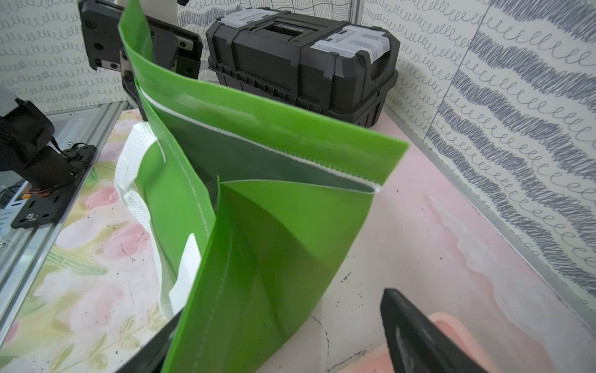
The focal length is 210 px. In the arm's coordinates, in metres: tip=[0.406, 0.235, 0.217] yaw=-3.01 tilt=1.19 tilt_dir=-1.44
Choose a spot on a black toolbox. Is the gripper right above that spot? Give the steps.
Black toolbox: pixel (311, 62)
Where the gripper would land: (293, 349)
Offset right in the picture ≈ 0.023 m
Offset up in the picture ≈ 0.338 m
Picture right, in the arm's axes = (cos(yaw), sin(yaw)) = (cos(-3.01), sin(-3.01)) = (-0.991, -0.131)
Picture up, in the arm's axes = (-sin(yaw), cos(yaw)) = (0.131, -0.991)
Move = offset right × picture right + offset up × picture up = 0.023 × (-0.991, -0.131) + 0.338 × (0.131, -0.991) = (0.021, -0.338) m
New position = tip + move = (0.406, 0.235) + (0.021, -0.338) = (0.427, -0.103) m
Length of the move = √(0.021² + (-0.338)²) = 0.339 m
Lined up (within 0.02 m)? 0.339 ≥ 0.02, so no
